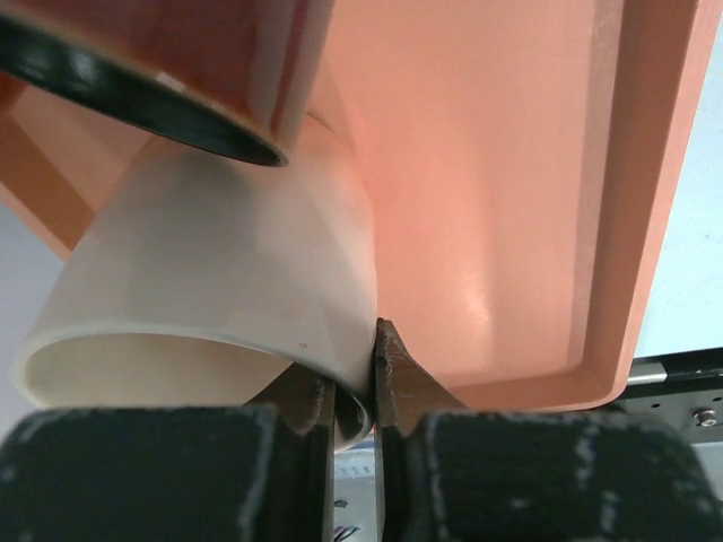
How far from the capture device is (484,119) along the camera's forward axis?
0.155 meters

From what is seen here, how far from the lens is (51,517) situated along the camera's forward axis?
0.099 ft

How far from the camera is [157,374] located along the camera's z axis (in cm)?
13.8

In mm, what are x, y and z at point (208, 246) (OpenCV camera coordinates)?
(-33, -6, 93)

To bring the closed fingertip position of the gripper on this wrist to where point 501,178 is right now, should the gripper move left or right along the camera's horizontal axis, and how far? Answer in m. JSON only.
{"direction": "right", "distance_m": 0.055}

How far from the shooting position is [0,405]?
305 millimetres

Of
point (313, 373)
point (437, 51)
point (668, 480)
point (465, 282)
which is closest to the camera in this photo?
point (668, 480)

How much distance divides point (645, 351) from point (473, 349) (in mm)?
126

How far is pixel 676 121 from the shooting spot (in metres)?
0.134

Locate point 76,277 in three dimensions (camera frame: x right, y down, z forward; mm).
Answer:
(-61, 1, 92)

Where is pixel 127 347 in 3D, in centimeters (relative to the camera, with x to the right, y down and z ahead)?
(-7.1, 2.2, 13.1)

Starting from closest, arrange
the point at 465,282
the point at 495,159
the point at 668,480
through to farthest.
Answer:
the point at 668,480 → the point at 495,159 → the point at 465,282

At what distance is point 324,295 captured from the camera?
0.102m

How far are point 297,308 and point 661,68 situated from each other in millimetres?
128

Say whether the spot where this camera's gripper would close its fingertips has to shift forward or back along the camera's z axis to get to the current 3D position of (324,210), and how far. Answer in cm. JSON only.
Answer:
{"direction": "back", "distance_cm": 3.1}

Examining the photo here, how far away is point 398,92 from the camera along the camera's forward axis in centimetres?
14.9

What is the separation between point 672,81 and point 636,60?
15 millimetres

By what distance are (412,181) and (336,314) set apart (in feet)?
0.292

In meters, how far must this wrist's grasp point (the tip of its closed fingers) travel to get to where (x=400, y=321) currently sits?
0.089

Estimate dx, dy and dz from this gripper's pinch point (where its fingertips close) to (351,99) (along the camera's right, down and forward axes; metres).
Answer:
(-0.003, -0.077, 0.001)

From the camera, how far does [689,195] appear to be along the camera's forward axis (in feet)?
0.649

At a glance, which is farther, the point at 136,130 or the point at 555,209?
the point at 555,209

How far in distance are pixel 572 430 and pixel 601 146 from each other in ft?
0.520

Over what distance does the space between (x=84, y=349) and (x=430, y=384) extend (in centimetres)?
9.4

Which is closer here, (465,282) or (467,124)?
(467,124)

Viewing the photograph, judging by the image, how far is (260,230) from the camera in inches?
3.96

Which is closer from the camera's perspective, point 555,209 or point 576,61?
point 576,61
